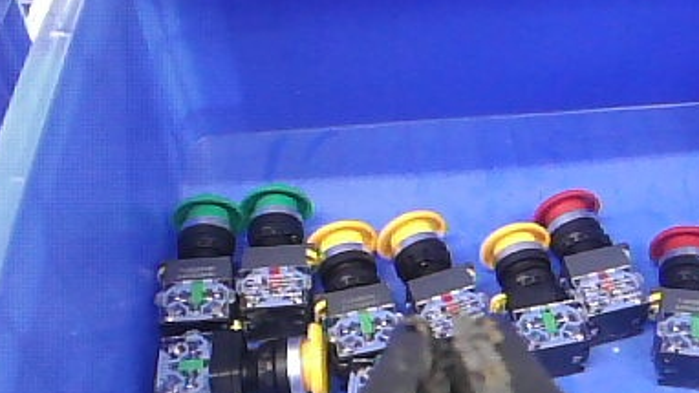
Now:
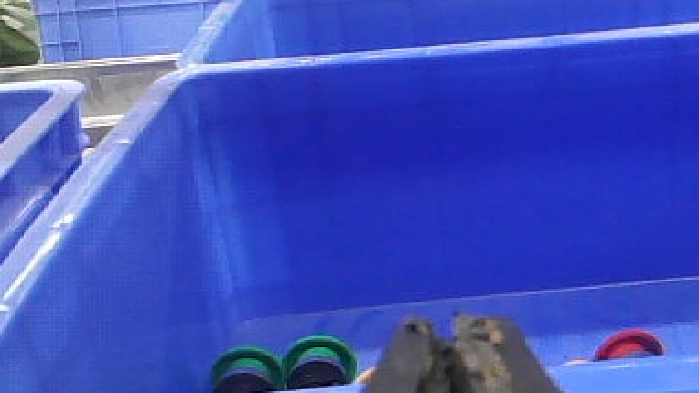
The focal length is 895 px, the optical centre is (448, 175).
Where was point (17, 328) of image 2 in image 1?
out of view
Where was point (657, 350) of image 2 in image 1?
[596, 207]
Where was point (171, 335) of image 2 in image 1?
[132, 202]
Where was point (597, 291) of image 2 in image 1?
[546, 118]
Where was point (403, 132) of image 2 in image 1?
out of view
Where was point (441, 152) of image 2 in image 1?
out of view
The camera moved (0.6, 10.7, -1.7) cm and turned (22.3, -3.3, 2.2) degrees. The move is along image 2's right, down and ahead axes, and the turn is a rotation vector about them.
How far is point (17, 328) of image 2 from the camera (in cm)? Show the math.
Match in image 1: out of view, so can't triangulate
Depth ~ 26.3 cm
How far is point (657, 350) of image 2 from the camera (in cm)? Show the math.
Match in image 1: (596, 207)
Lens distortion: small
Corrected for the turn = (596, 207) rotated by (-22.3, 3.3, -2.2) degrees = (676, 575)
Parallax in y = 575 - 350 = 225 px
Pixels from centre = 575 - 175 = 400 px
Depth = (focal length * move down - pixels from centre * move ahead) / parallax = (895 * 10.7 - 400 * (-1.7)) / 225 = (9576.5 - (-680)) / 225 = 10256.5 / 225 = 45.6 cm
